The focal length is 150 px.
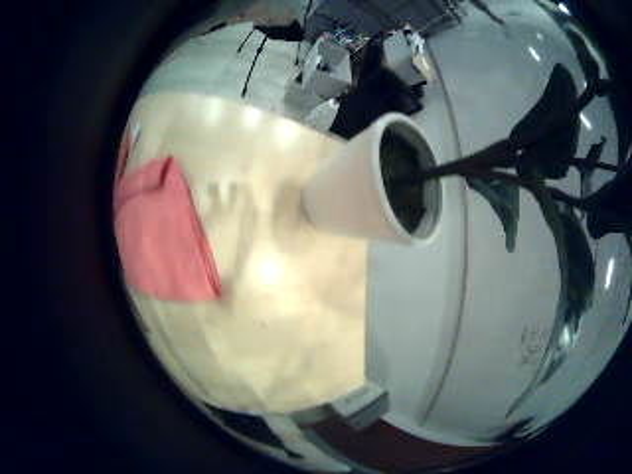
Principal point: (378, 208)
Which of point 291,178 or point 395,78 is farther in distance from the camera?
point 395,78

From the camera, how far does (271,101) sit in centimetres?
77.1

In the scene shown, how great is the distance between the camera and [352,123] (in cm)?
96.5

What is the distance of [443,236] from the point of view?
0.678 meters

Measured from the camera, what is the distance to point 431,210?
0.830 ft

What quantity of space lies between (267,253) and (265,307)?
104mm

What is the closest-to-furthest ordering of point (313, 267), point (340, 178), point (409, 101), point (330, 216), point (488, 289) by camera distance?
1. point (340, 178)
2. point (330, 216)
3. point (313, 267)
4. point (488, 289)
5. point (409, 101)

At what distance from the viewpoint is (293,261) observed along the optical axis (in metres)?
0.250

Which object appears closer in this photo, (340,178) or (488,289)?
(340,178)

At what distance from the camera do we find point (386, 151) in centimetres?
24.0

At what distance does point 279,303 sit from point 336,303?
5.17 inches

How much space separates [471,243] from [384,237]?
0.586 meters

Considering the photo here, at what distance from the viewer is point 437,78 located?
2.631ft

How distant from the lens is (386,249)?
882mm

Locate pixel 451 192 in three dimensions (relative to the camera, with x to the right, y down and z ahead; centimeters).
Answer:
(35.2, -7.9, 67.9)

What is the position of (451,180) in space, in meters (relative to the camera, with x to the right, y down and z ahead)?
(0.357, -0.139, 0.684)

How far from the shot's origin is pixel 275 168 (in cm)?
24.0

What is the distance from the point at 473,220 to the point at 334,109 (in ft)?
3.034

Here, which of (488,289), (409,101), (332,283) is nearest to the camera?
(332,283)

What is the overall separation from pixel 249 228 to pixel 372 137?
0.246m

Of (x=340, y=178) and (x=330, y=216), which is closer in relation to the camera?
(x=340, y=178)

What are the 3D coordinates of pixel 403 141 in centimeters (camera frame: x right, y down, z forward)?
(4.2, -11.5, 23.6)

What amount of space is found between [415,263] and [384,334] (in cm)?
57.1
